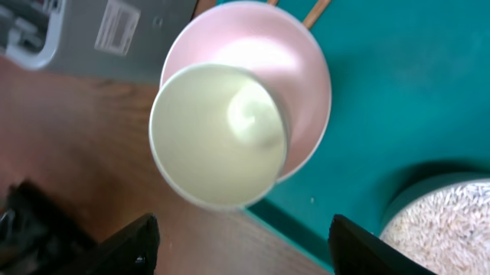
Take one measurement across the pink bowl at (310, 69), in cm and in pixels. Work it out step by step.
Actual size ≈ 10.3 cm
Edge pixels: (190, 23), (324, 128)
Apparent size = √((324 − 190)² + (128 − 23)²) = 170 px
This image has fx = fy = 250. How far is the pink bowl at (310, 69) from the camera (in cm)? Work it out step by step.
Distance from the camera = focal length × actual size ÷ apparent size = 250 × 10.3 ÷ 170 = 15.1 cm
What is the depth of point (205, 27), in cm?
15.4
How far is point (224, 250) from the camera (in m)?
0.244
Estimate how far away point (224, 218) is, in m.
0.238
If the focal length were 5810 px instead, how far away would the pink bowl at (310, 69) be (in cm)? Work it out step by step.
Distance from the camera = focal length × actual size ÷ apparent size = 5810 × 10.3 ÷ 170 = 352.0 cm
